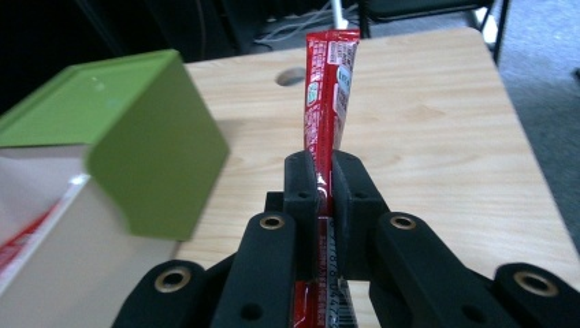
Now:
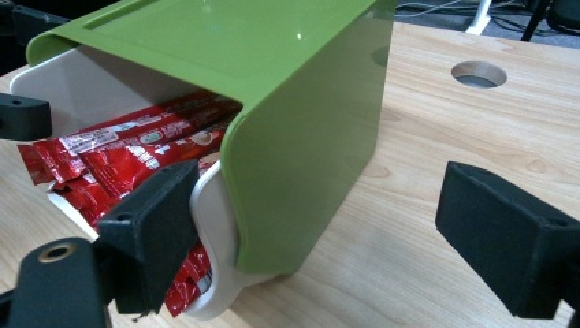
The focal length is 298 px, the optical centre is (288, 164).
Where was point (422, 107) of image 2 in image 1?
[259, 110]
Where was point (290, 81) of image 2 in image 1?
[115, 125]
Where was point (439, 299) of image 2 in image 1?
hidden
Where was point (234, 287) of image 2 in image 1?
[136, 248]
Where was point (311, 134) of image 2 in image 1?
[149, 149]
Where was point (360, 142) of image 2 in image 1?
[206, 146]
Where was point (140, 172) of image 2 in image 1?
hidden
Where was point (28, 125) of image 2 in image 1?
moved
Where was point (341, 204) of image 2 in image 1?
[214, 190]
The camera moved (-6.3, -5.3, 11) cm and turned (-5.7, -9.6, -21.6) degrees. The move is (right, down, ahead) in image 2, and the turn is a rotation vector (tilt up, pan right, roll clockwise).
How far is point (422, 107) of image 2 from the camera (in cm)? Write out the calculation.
Match in image 1: (259, 110)
Lens distortion: small
Without the rotation = (259, 110) rotated by (5.7, 9.6, 21.6) degrees = (336, 81)
Shift in x = 336 - 422 = -86 px
Pixels from centre = 336 - 288 = 48 px
Depth = (focal length * move right - pixels from centre * move ahead) / shift = (298 * (-6.3) - 48 * 11) / (-86) = (-1877.4 - 528) / (-86) = -2405.4 / (-86) = 28.0 cm
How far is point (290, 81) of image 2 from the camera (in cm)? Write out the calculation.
Match in image 1: (115, 125)
Lens distortion: small
Without the rotation = (115, 125) rotated by (5.7, 9.6, 21.6) degrees = (202, 49)
Shift in x = 202 - 290 = -88 px
Pixels from centre = 202 - 288 = -86 px
Depth = (focal length * move right - pixels from centre * move ahead) / shift = (298 * (-6.3) - (-86) * 11) / (-88) = (-1877.4 - (-946)) / (-88) = -931.4 / (-88) = 10.6 cm
